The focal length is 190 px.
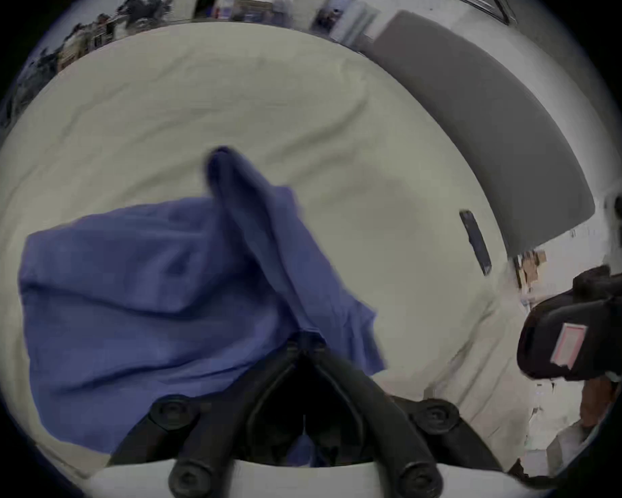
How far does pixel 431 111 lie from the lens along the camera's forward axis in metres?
0.646

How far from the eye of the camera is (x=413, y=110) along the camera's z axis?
1.511 ft

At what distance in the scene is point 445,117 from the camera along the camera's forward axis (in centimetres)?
59.7

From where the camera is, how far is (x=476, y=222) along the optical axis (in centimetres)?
31.8

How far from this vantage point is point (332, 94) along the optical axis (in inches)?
10.72

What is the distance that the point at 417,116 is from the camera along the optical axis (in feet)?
1.468

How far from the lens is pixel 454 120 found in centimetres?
56.6
